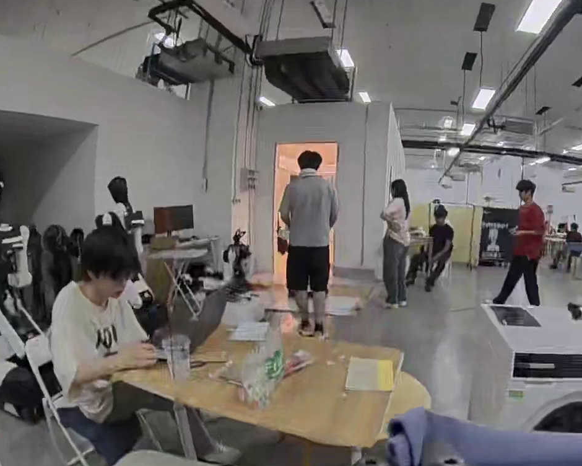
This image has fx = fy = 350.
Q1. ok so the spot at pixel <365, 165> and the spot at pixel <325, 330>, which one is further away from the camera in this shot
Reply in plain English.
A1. As for the spot at pixel <365, 165> and the spot at pixel <325, 330>, the farther away is the spot at pixel <365, 165>.

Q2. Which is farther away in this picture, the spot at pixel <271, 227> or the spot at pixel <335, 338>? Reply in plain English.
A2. For the spot at pixel <271, 227> versus the spot at pixel <335, 338>, the deeper object is the spot at pixel <271, 227>.

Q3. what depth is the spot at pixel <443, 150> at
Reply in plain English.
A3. The depth at the spot at pixel <443, 150> is 6.85 m.

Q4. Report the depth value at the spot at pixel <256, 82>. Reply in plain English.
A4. From the viewpoint of this photo, the spot at pixel <256, 82> is 6.09 m away.

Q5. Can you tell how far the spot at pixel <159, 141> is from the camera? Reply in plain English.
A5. Along the camera's viewing axis, the spot at pixel <159, 141> is 5.20 m out.

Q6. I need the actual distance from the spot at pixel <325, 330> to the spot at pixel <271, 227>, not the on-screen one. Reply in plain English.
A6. Going straight from the spot at pixel <325, 330> to the spot at pixel <271, 227> covers 3.15 m.

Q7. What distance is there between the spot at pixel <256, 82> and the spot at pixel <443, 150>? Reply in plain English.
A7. Taking depth into account, the spot at pixel <256, 82> and the spot at pixel <443, 150> are 3.99 m apart.

